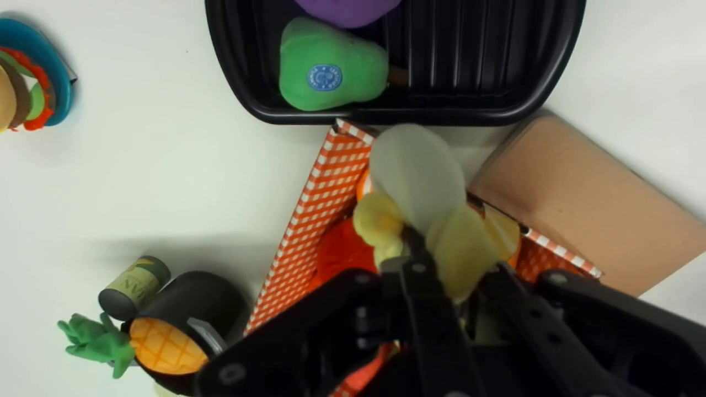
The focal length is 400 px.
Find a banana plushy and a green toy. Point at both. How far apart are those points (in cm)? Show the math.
Banana plushy: at (415, 199), depth ≈ 15.3 cm
Green toy: at (99, 341), depth ≈ 38.6 cm
Gap in the image plane ≈ 29.8 cm
Depth gap = 38.6 - 15.3 = 23.3 cm
Total distance = √(gap in the image plane² + depth gap²) = √(29.8² + 23.3²) = 37.8 cm
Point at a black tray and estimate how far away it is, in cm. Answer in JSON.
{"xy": [481, 50], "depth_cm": 29.6}
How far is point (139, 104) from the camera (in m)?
0.38
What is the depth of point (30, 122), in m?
0.38
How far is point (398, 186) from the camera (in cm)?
16.0
